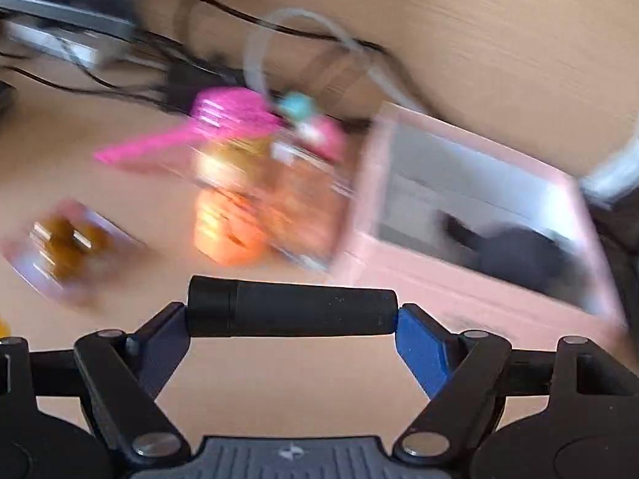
How far is the pink box @ (x=422, y=167) from the pink scoop @ (x=222, y=112) (metres)?
Answer: 0.202
How far does the black cylinder extend at its longest (metres)?
Answer: 0.059
Which one is closer to the lens, the black cylinder or the pink box, in this image?
Answer: black cylinder
Jaw opening for the black cylinder (metres)?
Answer: 0.015
How much distance separates the camera from the pink scoop (metres)?
Answer: 0.390
